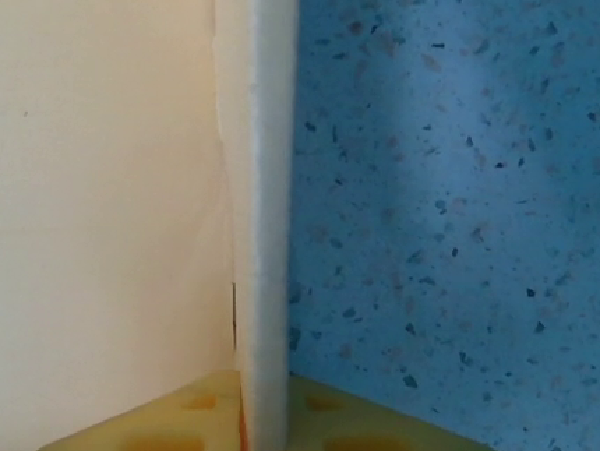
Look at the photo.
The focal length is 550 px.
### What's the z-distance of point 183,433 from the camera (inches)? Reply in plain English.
The camera is separated from point 183,433 by 2.8 inches.

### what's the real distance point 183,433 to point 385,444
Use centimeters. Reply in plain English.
Measured point to point, point 183,433 and point 385,444 are 2.6 centimeters apart.

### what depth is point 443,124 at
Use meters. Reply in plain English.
The range from the camera to point 443,124 is 0.110 meters.

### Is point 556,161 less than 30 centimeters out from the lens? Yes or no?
Yes

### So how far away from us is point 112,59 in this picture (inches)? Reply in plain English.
The z-distance from the camera to point 112,59 is 3.5 inches.

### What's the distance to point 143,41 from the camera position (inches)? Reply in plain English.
The depth of point 143,41 is 3.6 inches.

